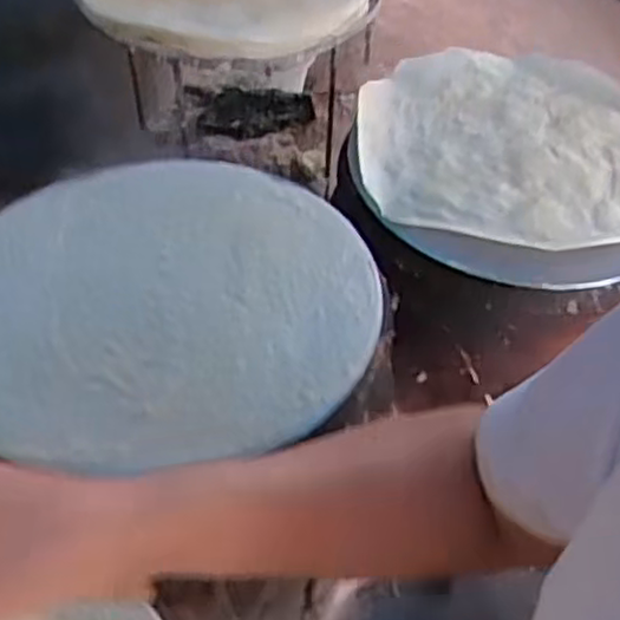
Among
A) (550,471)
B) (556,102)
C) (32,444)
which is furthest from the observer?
(556,102)

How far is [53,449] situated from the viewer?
616 millimetres

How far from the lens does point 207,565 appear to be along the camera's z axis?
0.374m

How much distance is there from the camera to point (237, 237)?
0.784m

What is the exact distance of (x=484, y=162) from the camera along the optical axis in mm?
923

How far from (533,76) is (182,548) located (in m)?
0.856

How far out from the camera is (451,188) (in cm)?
89.3

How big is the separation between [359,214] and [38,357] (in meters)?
0.357

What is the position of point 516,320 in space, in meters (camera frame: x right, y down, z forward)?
(0.211, 0.011, 0.844)

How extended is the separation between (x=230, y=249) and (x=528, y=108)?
45.8cm

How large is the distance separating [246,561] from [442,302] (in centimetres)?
49.5

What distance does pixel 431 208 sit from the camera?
872 mm

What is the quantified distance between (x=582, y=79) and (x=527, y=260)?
0.366m

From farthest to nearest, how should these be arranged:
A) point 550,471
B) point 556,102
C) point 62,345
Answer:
point 556,102
point 62,345
point 550,471

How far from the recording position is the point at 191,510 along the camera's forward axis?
0.362m

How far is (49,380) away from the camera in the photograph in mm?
663

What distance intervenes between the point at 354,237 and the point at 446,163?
196mm

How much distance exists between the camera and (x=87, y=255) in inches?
30.32

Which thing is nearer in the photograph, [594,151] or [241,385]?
[241,385]

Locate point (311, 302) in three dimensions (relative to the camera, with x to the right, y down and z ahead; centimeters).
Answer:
(0.1, -0.6, 72.2)

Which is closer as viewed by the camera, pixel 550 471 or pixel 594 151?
pixel 550 471

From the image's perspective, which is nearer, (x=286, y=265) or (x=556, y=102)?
(x=286, y=265)

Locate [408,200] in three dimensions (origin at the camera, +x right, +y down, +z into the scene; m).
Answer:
(0.103, -0.115, 0.880)
